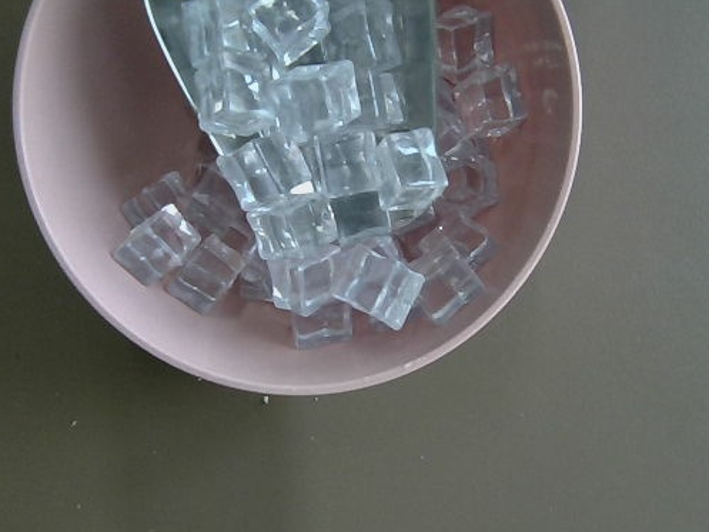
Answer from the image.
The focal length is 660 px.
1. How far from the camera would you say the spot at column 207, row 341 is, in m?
0.260 m.
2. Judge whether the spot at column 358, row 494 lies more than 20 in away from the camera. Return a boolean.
False
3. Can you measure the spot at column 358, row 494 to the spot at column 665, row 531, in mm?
156 mm.
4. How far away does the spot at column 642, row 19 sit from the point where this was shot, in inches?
12.5 in.
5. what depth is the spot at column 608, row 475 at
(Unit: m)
0.328 m.
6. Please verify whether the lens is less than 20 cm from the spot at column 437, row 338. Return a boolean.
False
